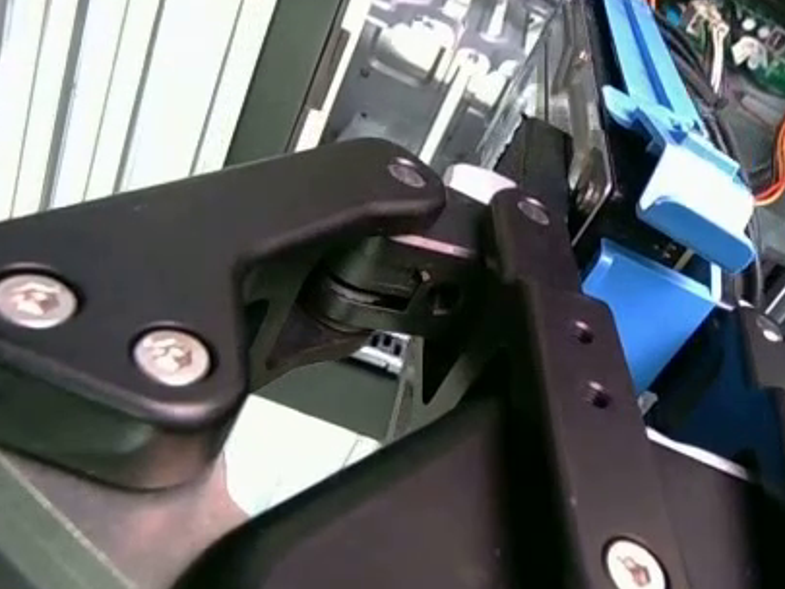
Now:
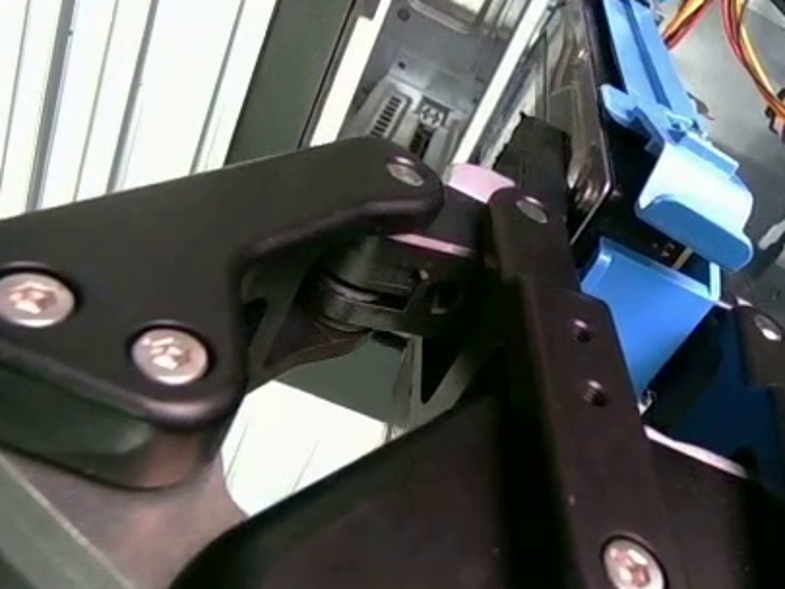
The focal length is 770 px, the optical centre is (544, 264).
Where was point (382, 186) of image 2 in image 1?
on the gripper
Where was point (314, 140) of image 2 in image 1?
hidden
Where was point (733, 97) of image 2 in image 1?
hidden
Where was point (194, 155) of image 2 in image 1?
hidden
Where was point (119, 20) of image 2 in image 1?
[116, 75]
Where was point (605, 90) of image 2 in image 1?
moved
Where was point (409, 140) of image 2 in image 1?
hidden
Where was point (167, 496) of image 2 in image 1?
on the gripper
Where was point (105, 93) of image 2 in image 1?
[104, 137]
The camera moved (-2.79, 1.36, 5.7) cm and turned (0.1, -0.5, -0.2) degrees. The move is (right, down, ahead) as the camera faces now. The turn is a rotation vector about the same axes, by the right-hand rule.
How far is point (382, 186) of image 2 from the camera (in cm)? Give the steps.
In image 1: it moves with the camera, so can't triangulate
Depth ~ 10.2 cm
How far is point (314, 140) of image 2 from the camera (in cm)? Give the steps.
In image 1: hidden, so can't triangulate
Depth ~ 22.9 cm
